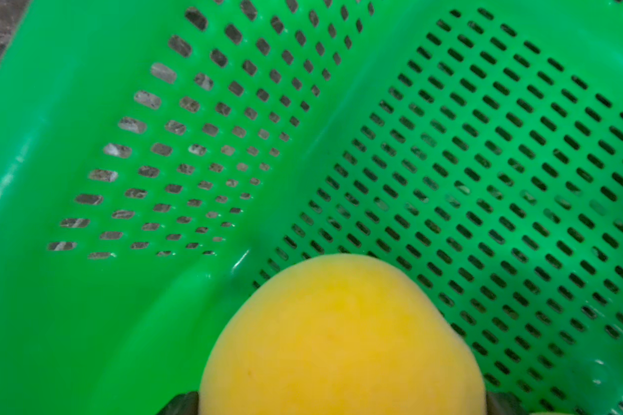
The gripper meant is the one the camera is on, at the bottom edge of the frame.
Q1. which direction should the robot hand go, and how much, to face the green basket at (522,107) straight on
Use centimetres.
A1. 7.7 to the right, then 6.3 up

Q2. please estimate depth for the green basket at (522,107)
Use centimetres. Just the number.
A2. 14.2

